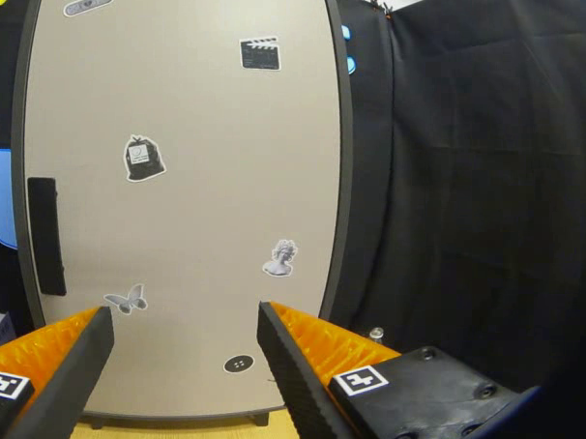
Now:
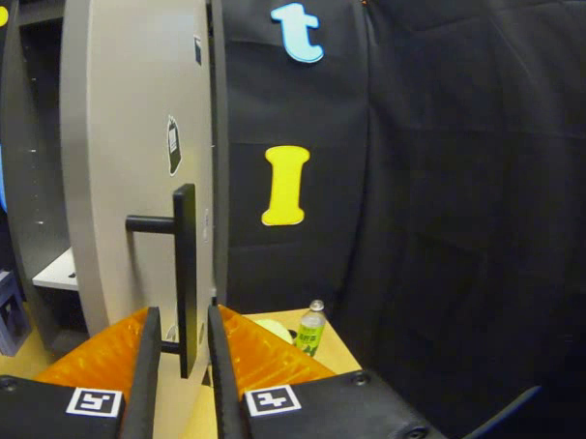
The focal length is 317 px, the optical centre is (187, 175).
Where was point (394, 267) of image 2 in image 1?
[414, 286]
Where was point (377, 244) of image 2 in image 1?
[397, 263]
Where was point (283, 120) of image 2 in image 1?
hidden
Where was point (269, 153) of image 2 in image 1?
hidden
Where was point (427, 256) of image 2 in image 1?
[450, 274]
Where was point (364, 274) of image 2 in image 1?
[381, 293]
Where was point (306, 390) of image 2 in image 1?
on the gripper
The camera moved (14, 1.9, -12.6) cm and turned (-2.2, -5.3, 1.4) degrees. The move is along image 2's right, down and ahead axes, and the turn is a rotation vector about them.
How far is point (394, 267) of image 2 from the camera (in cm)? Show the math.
Match in image 1: (414, 286)
Lens distortion: too large to triangulate
Depth by eye ≈ 85.7 cm
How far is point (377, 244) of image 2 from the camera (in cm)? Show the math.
Match in image 1: (397, 263)
Lens distortion: too large to triangulate
Depth by eye ≈ 94.0 cm
